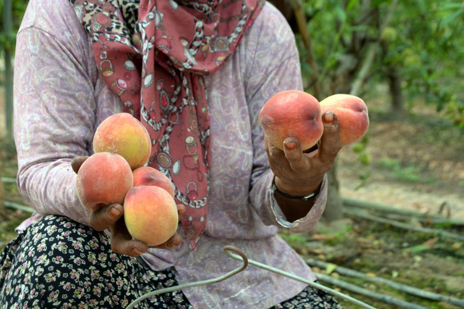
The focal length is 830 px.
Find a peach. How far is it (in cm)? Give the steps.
Location: (292, 118)
Edge pixels: (260, 111), (323, 126)
Size in the image = sqrt((323 - 260)^2 + (126 - 111)^2) = 65 px
Physical size: about 7.8 cm
Depth = focal length * physical size / size in the image = 830 * 7.8 / 65 = 99.6 cm
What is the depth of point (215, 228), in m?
1.257
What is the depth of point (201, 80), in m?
1.251
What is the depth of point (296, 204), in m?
1.184
